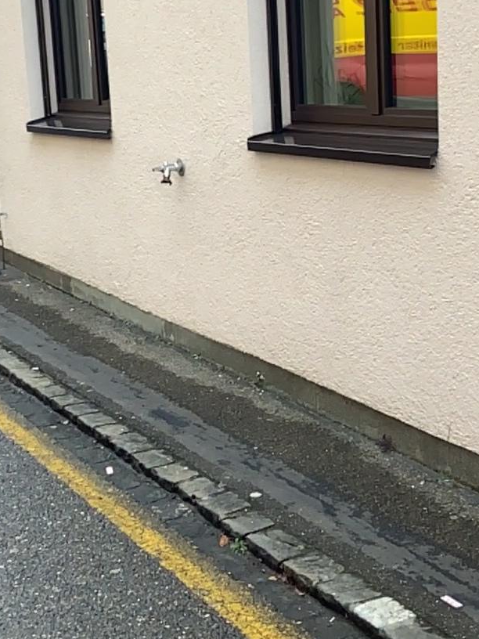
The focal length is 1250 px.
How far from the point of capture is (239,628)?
3285 mm

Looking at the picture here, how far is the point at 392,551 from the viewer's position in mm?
3646

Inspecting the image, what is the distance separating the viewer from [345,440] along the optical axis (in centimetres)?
451

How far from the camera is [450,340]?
3997mm

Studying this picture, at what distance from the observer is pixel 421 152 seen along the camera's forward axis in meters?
4.06

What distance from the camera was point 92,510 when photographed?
4.06 meters

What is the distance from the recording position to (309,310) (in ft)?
15.4

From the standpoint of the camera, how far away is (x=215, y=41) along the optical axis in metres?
4.88

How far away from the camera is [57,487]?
4.26 metres
